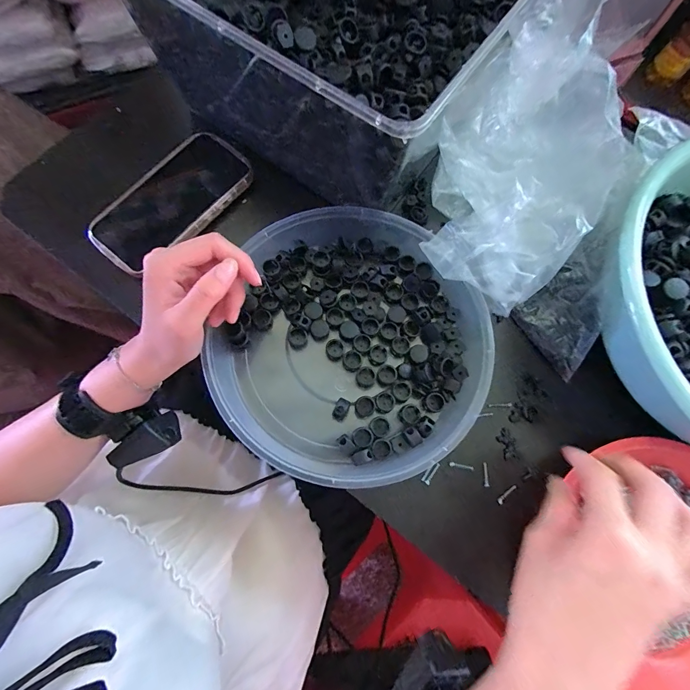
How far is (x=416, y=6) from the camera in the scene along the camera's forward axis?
286 millimetres

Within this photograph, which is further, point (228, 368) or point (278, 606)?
point (278, 606)

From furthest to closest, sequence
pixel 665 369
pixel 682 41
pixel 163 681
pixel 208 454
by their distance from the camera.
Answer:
pixel 682 41 → pixel 208 454 → pixel 665 369 → pixel 163 681

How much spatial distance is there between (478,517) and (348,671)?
389 millimetres

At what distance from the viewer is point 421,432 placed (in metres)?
0.301

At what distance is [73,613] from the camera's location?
207mm

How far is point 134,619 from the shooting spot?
239 mm

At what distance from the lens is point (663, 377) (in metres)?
0.255

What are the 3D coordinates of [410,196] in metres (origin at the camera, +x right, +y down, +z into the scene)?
(0.066, -0.151, 0.365)

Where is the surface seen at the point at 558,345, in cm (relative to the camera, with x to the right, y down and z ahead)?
(19.4, 0.1, 32.6)

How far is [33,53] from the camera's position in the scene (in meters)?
0.630

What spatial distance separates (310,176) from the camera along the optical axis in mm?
342

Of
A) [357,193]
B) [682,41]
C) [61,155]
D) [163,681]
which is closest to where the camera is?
[163,681]

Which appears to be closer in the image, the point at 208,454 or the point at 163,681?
the point at 163,681

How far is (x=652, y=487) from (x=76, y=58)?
3.339 feet

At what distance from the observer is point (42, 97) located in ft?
2.320

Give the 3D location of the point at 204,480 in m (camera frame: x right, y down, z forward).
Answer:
(-0.176, 0.170, 0.450)

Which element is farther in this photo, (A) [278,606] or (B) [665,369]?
(A) [278,606]

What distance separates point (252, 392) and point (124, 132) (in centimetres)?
30.9

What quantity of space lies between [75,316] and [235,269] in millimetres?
592

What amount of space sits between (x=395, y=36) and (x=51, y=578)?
0.433 meters

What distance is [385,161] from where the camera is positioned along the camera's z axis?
0.874 feet

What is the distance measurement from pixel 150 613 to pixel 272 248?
0.298 metres
